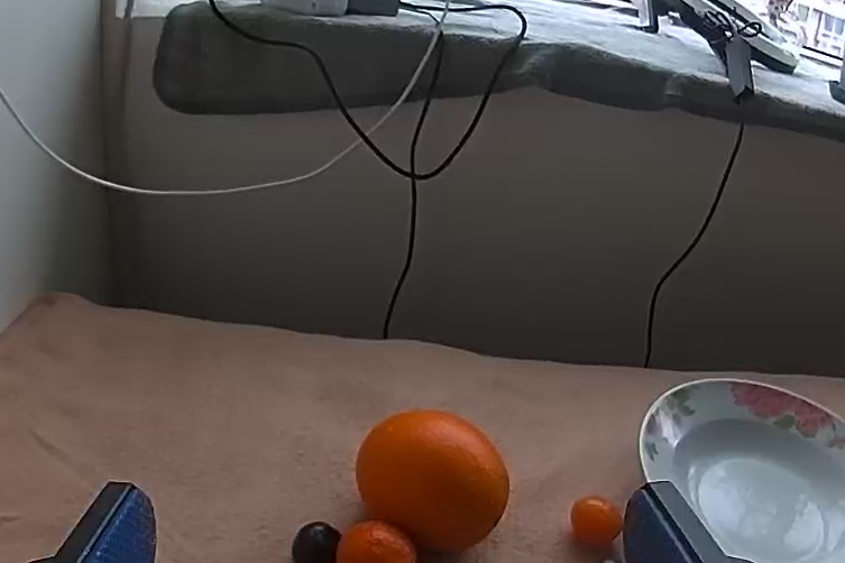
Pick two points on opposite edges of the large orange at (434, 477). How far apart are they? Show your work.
Physical size ≈ 7.2 cm
Edges: (366, 436), (500, 517)
Apparent size = √((500 - 366)² + (517 - 436)²) = 157 px
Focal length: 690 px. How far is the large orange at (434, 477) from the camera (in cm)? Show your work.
Distance = focal length · physical size / apparent size = 690 · 7.2 / 157 = 31.6 cm
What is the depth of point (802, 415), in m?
0.390
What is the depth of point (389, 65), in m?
0.515
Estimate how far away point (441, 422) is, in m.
0.312
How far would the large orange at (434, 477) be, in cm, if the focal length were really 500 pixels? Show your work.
Distance = focal length · physical size / apparent size = 500 · 7.2 / 157 = 22.9 cm
